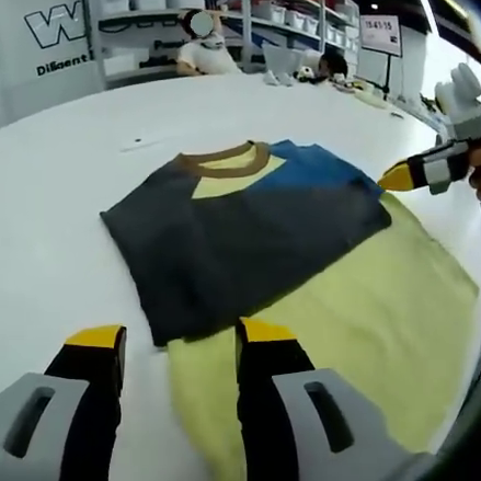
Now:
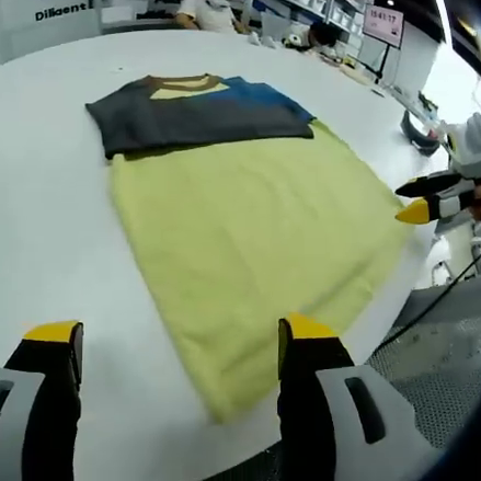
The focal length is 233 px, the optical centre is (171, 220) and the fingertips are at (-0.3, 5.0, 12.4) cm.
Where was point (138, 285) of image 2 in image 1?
out of view
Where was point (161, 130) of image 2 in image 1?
[232, 277]
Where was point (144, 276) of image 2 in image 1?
out of view
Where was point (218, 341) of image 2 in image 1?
out of view
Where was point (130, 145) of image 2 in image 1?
[192, 319]
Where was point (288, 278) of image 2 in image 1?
out of view
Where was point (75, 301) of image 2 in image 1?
out of view
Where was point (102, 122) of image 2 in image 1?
[129, 251]
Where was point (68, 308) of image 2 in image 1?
out of view
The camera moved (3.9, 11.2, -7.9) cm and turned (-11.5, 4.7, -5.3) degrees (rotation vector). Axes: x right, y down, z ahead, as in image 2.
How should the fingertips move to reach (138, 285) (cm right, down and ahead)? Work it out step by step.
Match in image 1: out of view, so can't triangulate
Depth ≈ 15.7 cm
Right of the camera ≈ -2.3 cm
Down from the camera ≈ 4.6 cm
Offset = (right, down, depth) − fingertips = (-2.3, 4.6, 15.7) − (-0.3, 5.0, 12.4) = (-2.0, -0.4, 3.3) cm
Between the fingers? no
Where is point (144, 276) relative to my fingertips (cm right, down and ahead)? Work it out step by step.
Match in image 1: out of view, so can't triangulate
Depth ≈ 16.0 cm
Right of the camera ≈ -2.0 cm
Down from the camera ≈ 4.0 cm
Offset = (right, down, depth) − fingertips = (-2.0, 4.0, 16.0) − (-0.3, 5.0, 12.4) = (-1.7, -1.0, 3.6) cm
Between the fingers? no
